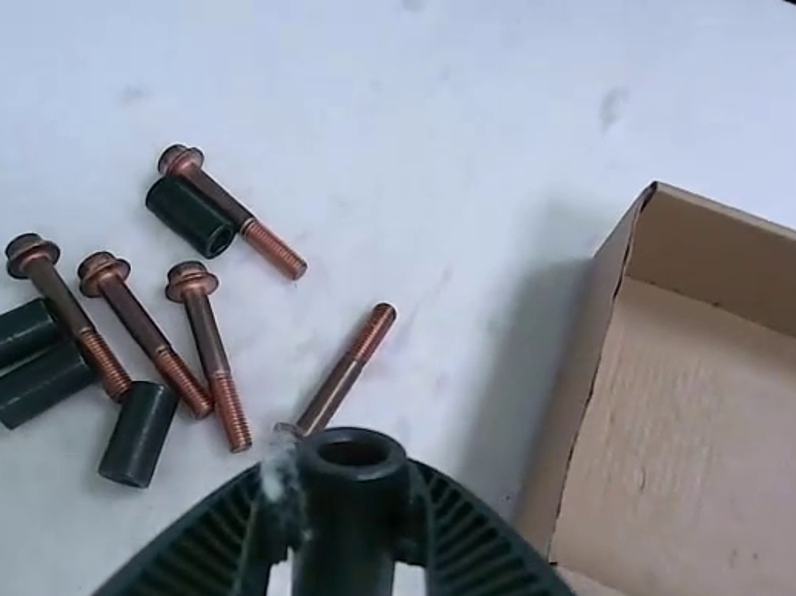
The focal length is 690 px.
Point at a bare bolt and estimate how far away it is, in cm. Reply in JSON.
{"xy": [179, 160], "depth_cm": 28.2}
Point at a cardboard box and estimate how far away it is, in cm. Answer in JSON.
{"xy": [681, 498], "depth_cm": 25.7}
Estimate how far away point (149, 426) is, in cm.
23.5
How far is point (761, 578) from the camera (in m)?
0.248
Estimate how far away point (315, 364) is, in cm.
26.8
